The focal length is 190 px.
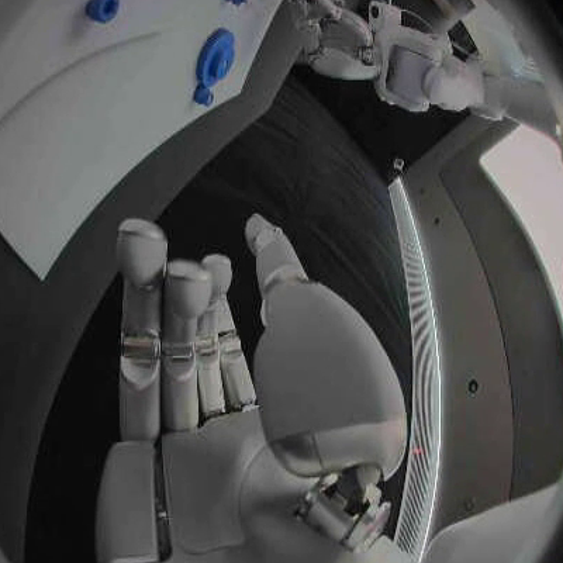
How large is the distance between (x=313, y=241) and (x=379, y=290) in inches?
23.85

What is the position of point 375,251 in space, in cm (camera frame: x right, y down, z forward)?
(76.2, -20.3, 144.5)

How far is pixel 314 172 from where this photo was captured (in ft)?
4.55

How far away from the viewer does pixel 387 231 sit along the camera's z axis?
5.851 feet

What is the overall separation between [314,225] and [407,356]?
1038 millimetres

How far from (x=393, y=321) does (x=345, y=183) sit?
1031mm

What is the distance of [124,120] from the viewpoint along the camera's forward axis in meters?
0.10

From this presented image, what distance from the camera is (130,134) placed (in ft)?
0.38

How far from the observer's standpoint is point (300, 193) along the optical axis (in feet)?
3.83

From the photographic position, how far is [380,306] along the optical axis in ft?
3.96

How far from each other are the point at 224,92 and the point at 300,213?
87.1 centimetres

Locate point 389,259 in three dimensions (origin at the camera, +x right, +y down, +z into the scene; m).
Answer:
(0.964, -0.166, 1.556)

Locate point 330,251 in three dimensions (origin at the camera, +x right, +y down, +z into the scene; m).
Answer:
(0.287, -0.144, 1.099)

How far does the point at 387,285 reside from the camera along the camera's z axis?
4.502 feet

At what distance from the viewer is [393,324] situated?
4.037 feet

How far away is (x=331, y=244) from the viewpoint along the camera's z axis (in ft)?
3.73
